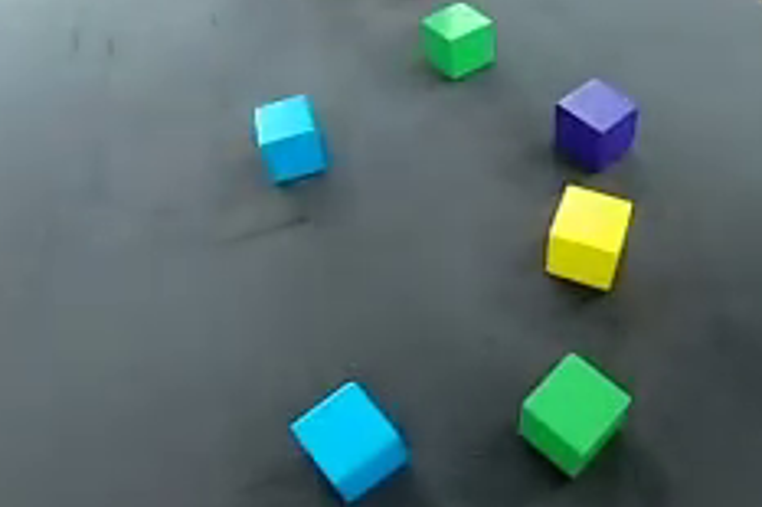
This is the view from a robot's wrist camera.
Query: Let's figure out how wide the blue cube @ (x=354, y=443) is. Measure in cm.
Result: That'd be about 3 cm.
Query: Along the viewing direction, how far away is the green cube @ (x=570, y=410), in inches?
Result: 10 in, roughly.
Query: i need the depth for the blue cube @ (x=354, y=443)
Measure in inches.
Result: I'd say 10 in.
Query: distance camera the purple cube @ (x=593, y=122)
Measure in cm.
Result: The camera is 31 cm from the purple cube @ (x=593, y=122).
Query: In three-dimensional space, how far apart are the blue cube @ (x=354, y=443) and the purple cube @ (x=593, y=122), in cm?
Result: 19 cm or so.
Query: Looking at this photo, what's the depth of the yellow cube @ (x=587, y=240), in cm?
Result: Depth: 28 cm.
